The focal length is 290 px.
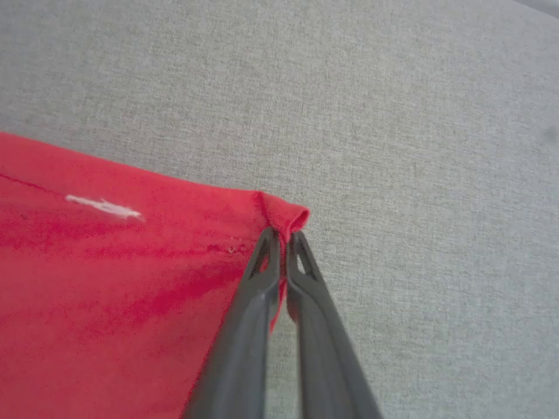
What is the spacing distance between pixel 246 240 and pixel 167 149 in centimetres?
6.3

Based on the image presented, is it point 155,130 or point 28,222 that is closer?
point 28,222

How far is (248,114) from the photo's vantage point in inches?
6.14

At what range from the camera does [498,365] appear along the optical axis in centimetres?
15.6

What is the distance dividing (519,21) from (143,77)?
28.1 cm

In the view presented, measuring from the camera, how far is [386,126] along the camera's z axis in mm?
170

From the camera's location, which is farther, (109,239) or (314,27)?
(314,27)

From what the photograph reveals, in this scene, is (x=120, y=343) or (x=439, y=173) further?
(x=439, y=173)

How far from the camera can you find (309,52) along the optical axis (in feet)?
0.57

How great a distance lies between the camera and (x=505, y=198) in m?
0.17

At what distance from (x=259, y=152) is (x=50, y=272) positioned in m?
0.11

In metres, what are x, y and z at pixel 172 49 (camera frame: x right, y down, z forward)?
(-0.060, -0.090, 0.157)

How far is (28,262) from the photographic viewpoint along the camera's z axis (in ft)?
0.38

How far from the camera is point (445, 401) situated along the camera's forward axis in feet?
0.48

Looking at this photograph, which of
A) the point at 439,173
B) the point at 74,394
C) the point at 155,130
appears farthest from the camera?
the point at 439,173

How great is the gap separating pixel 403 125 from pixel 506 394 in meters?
0.16

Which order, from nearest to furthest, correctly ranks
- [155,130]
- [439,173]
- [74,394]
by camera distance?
[74,394], [155,130], [439,173]

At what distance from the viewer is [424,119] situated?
17.6 cm

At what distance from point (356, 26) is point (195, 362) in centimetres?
21.2

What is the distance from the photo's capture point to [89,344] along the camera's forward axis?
116mm

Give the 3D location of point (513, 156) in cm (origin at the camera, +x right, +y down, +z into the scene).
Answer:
(14.8, -3.3, 18.2)

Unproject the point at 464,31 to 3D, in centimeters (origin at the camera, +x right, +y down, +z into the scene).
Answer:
(13.3, -12.7, 20.3)

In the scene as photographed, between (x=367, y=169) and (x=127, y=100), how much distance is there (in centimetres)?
13.3
